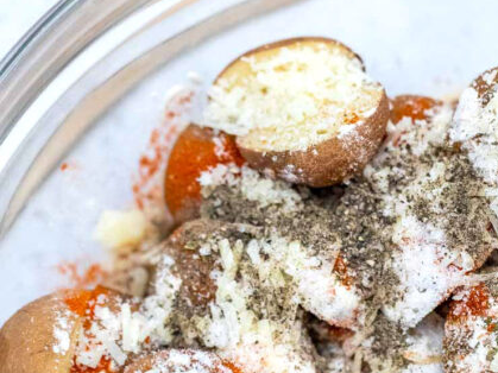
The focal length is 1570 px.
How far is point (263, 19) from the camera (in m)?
0.405
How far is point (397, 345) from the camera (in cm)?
35.1
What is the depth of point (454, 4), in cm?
40.8
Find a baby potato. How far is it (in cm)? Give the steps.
Location: (301, 111)
Endpoints: (213, 87), (383, 132)
Span in the image = sqrt((383 - 213)^2 + (132 - 87)^2) = 176 px
True span ≈ 4.0 cm
Distance = focal length * true span / span in the image = 1570 * 4.0 / 176 = 35.7 cm
